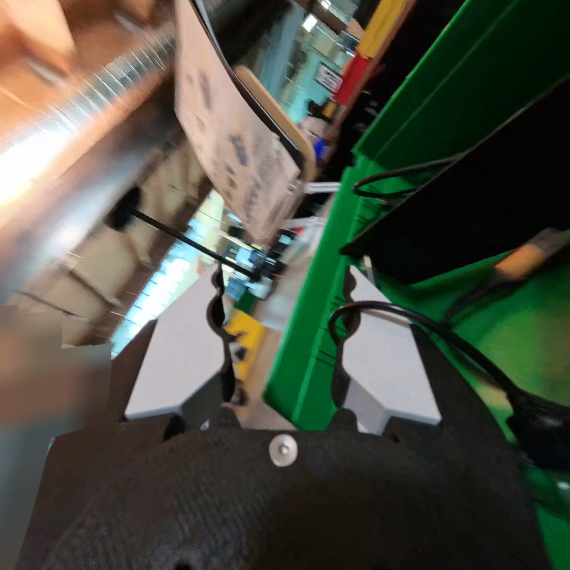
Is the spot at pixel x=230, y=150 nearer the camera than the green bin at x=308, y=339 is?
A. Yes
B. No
B.
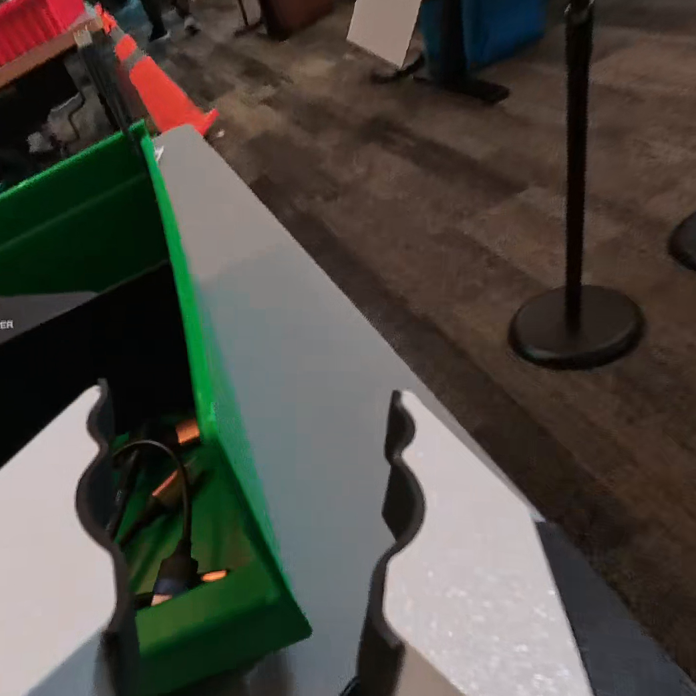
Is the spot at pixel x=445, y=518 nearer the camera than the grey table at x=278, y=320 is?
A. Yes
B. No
A.
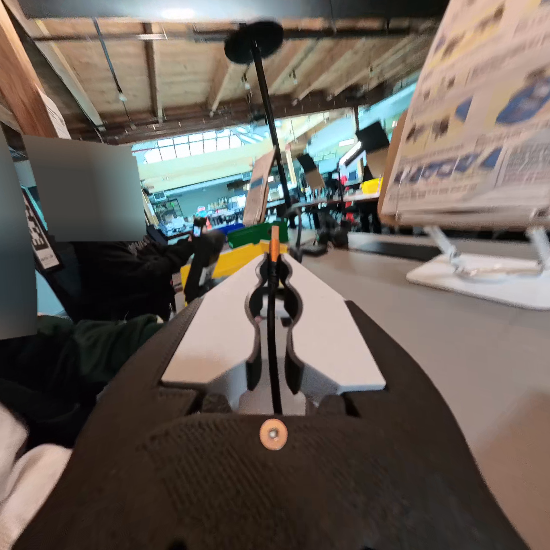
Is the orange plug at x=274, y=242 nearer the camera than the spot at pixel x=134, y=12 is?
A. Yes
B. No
A.
